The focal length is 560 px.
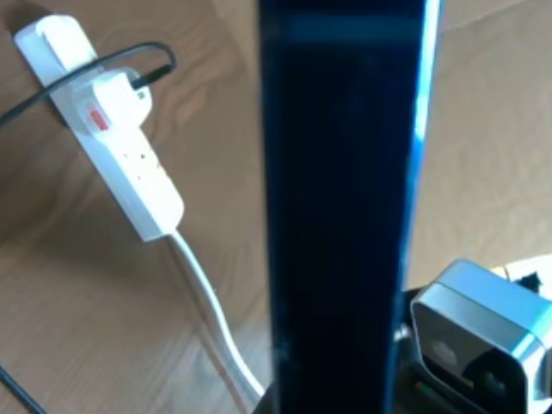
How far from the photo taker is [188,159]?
0.65 m

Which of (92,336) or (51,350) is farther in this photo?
(92,336)

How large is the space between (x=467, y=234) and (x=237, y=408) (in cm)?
51.8

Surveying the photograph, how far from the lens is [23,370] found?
0.37 meters

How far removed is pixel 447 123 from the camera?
32.75 inches

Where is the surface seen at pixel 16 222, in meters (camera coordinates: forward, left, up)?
(0.408, 0.182, -0.011)

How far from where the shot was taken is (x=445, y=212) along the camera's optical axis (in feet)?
2.96

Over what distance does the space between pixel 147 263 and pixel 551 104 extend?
1.991 ft

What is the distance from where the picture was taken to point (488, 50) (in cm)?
76.5

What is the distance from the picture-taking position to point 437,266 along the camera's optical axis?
3.148 feet

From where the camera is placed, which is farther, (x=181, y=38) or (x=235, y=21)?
(x=235, y=21)

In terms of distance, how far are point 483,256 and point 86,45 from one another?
70.9 cm

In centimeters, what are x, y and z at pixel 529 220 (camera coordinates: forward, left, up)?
(86.6, -41.2, -2.2)

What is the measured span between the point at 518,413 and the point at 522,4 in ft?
2.32

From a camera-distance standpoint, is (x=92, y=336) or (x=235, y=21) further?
(x=235, y=21)

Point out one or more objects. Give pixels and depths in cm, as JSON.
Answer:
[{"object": "phone", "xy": [350, 166], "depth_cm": 4.6}, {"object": "strip", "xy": [111, 132], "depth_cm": 46.8}]

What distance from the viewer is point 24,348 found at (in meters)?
0.38

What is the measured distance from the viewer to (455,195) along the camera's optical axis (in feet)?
2.90
